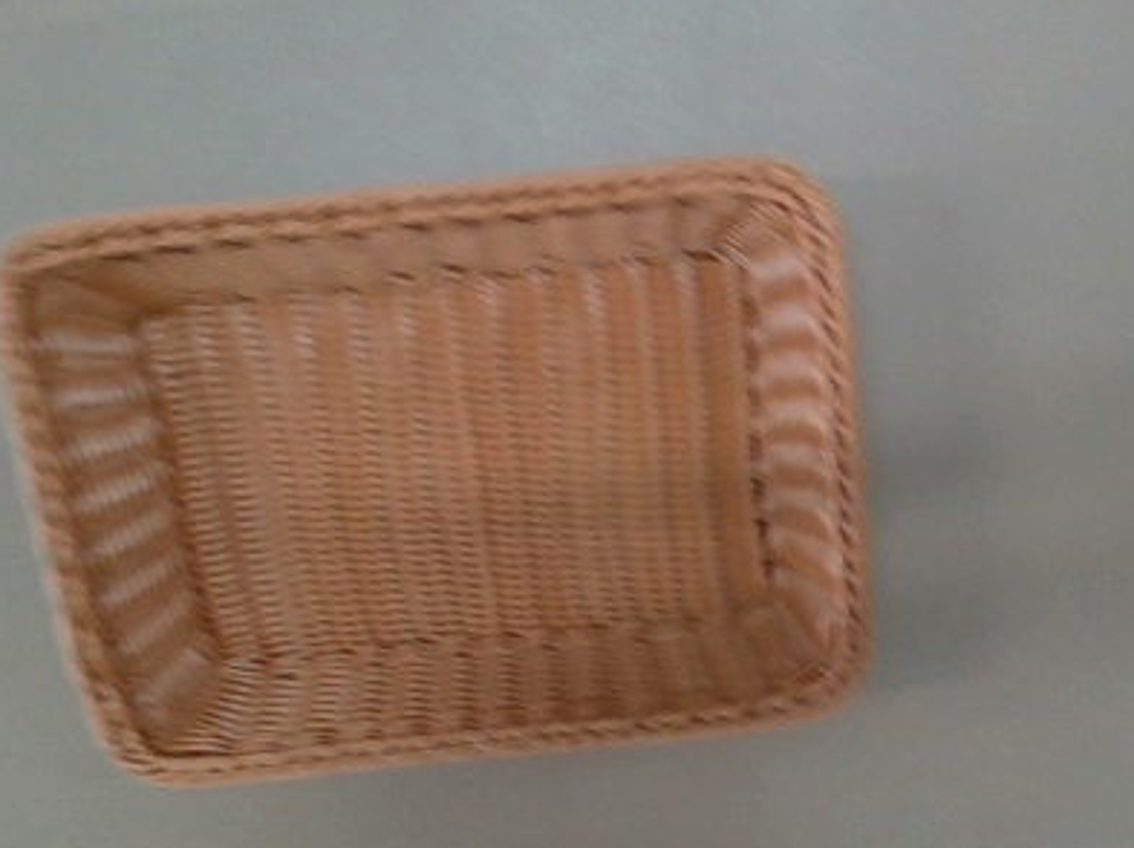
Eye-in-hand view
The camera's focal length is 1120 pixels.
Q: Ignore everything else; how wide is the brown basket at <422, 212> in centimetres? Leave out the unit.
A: 24.0
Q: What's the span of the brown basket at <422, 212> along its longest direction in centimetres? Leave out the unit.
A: 34.0
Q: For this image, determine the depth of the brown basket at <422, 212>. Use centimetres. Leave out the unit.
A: 44.2
